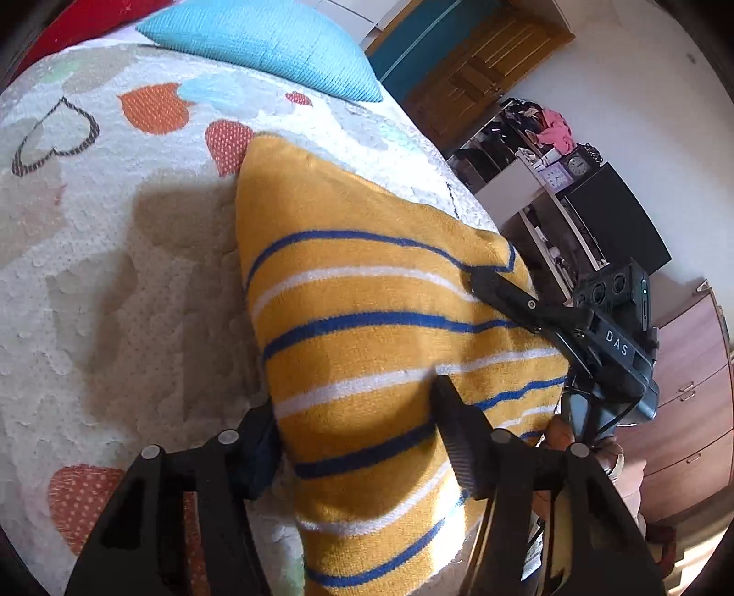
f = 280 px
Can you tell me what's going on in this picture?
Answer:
Black grippers are holding up a yellow fabric item with blue and white stripes over a bed with a heart-patterned cover, with a door, shelves and drawers in the background.
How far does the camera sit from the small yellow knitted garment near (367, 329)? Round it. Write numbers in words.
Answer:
Eleven centimetres.
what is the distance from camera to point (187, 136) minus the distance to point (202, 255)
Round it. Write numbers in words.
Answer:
Three centimetres.
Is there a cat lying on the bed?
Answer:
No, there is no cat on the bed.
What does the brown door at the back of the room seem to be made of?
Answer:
Wood, by the look of it.
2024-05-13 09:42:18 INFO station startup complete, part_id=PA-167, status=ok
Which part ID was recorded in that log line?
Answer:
The recorded part ID is PA-167.
